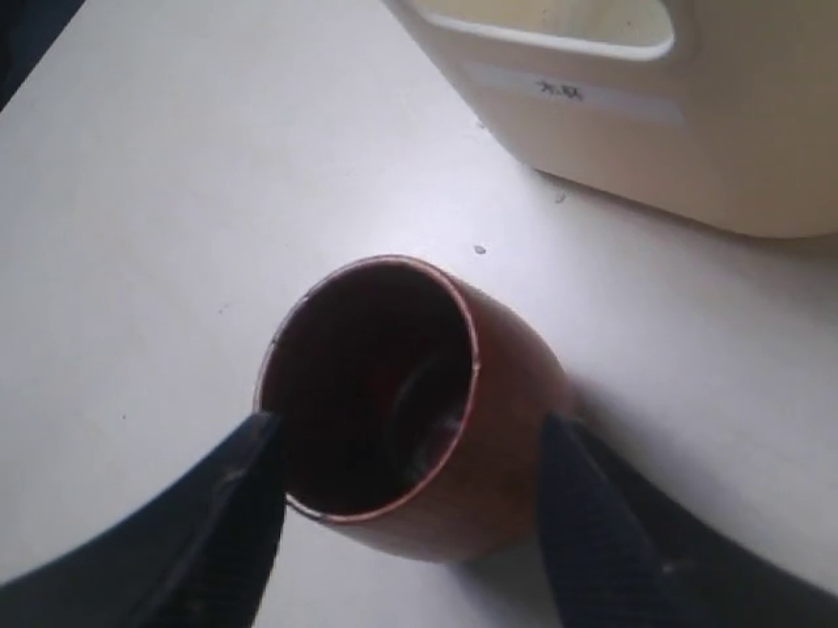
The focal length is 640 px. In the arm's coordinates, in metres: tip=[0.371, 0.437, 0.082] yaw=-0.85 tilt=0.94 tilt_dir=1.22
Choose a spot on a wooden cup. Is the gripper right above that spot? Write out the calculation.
Wooden cup: at (393, 406)
Where the gripper would land: (462, 472)
Offset right in the image ≈ -0.052 m
Offset up in the image ≈ 0.031 m
Image right, in the arm's axes = (cos(yaw), sin(yaw)) = (cos(-0.85), sin(-0.85)) = (0.660, -0.751)
Image up, in the arm's axes = (-sin(yaw), cos(yaw)) = (0.751, 0.660)
Move = offset right · image right + offset up · image up = -0.052 · (0.660, -0.751) + 0.031 · (0.751, 0.660) = (-0.011, 0.060) m
New position = tip + move = (0.371, 0.437) + (-0.011, 0.060) = (0.360, 0.497) m
Length of the move = √((-0.011)² + 0.060²) = 0.061 m
Lined up (within 0.02 m)? 0.061 ≥ 0.02, so no
